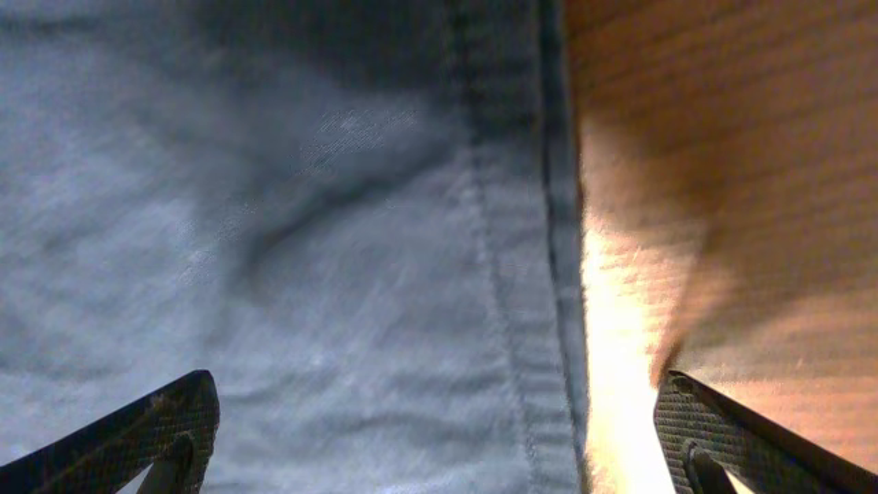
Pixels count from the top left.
What would it take, sideways and vertically, for the arm to point at the cloth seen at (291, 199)? Report lengths in millimetres. A rough figure will do. Leave out the unit. Use signs: + is right and up. (-30, +41)
tcp to the cloth along the approach axis, how far
Report lengths in millimetres. A rough figure will do. Leave out the unit. 16
